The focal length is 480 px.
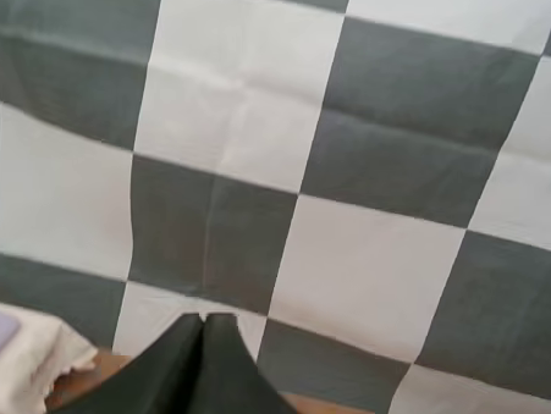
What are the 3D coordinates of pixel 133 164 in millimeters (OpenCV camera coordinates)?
(-132, -40, 438)

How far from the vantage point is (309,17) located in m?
0.379

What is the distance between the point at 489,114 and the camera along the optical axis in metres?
0.394

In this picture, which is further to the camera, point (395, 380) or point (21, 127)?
point (395, 380)

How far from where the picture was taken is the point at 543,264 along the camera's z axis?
0.441 m

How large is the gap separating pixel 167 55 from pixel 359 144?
0.592 ft

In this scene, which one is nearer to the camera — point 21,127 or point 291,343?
point 21,127

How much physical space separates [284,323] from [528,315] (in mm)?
238

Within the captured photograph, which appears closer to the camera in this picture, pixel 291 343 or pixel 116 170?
pixel 116 170

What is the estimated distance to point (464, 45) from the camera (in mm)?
377

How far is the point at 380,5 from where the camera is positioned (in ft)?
1.216

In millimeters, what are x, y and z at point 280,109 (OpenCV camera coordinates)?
(4, -84, 406)

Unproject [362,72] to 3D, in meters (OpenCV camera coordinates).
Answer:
(0.071, -0.110, 0.389)

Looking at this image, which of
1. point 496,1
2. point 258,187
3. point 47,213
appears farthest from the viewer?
point 47,213

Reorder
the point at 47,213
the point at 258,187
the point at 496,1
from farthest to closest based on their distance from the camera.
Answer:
1. the point at 47,213
2. the point at 258,187
3. the point at 496,1

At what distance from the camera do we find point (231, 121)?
1.356 feet

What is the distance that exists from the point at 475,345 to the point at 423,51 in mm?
293

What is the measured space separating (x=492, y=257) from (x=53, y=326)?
1.352ft

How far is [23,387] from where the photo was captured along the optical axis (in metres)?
0.374

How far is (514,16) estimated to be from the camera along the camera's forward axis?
36.8 cm

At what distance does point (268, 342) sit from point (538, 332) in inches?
10.59

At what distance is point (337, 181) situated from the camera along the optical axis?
425mm

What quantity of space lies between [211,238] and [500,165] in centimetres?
26.9
